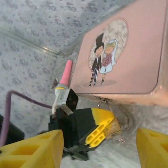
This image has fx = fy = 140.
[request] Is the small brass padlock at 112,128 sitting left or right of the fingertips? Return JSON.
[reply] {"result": "right"}
